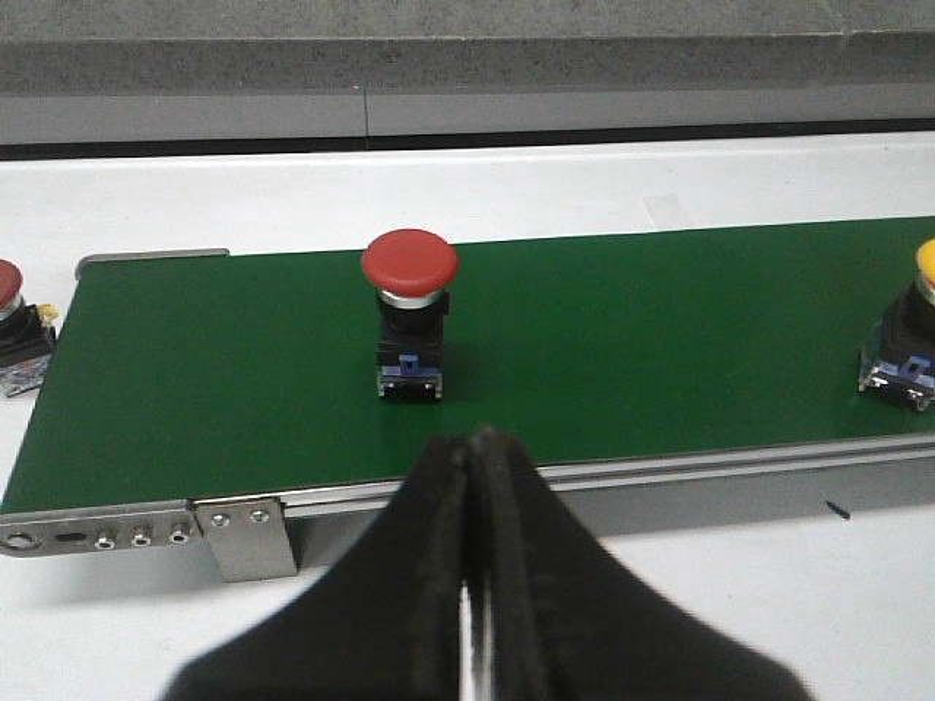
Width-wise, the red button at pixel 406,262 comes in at 38 mm.
